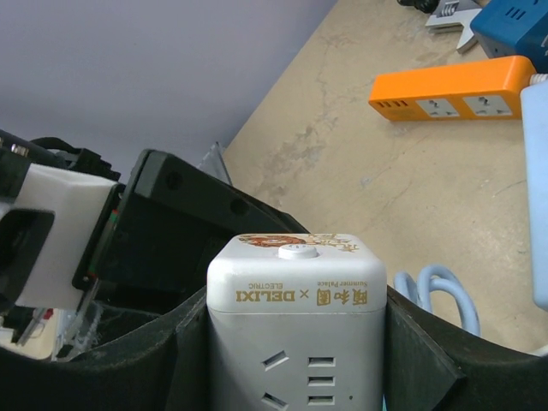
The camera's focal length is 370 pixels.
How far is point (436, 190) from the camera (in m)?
0.361
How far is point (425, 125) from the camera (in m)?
0.398
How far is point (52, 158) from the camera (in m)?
0.206
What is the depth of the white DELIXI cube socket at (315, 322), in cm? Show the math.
True size ≈ 4.6 cm
Edges: (211, 322), (384, 322)
Size in pixels = 384 - 211 = 173 px
Distance from the camera = focal length × true size / size in pixels = 370 × 4.6 / 173 = 9.8 cm
